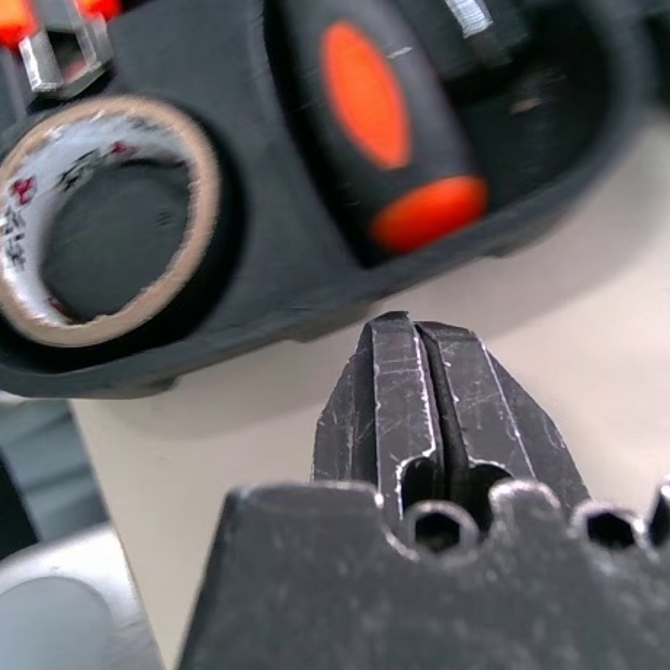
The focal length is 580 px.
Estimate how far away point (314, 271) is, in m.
0.11
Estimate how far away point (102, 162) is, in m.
0.13
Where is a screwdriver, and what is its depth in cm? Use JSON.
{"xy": [385, 128], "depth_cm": 11.1}
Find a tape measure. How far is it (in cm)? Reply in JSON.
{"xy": [101, 132], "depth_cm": 12.5}
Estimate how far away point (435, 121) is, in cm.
11.0
